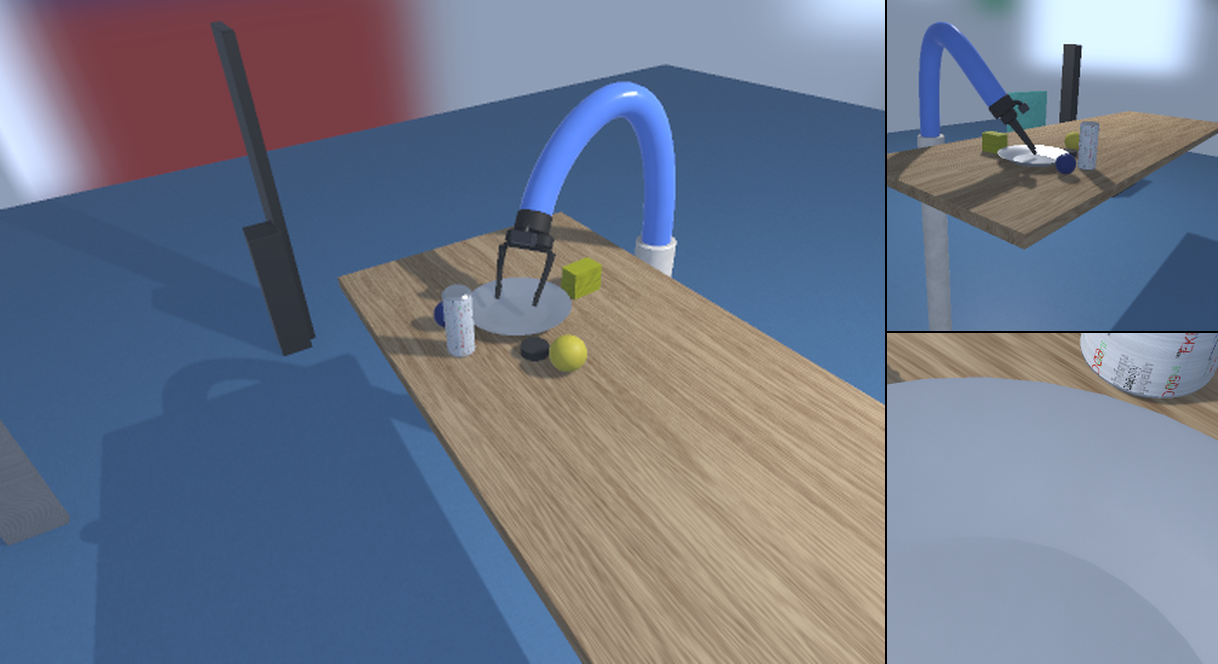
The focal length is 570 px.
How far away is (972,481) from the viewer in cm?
17.0

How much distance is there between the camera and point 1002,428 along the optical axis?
0.174 meters

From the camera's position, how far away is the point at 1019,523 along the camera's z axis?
168 millimetres

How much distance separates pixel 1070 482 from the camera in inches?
6.78

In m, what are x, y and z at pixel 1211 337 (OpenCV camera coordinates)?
(0.052, -0.053, 0.192)

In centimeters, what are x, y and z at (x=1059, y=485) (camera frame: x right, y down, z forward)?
(0.2, -0.4, 17.2)

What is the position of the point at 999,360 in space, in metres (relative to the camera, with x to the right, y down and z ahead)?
(-0.021, -0.054, 0.218)

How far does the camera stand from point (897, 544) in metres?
0.160

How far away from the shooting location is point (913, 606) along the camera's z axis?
0.150 meters

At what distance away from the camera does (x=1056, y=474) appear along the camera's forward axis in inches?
6.79

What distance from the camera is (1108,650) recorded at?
151 millimetres

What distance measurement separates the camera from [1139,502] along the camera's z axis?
170 mm
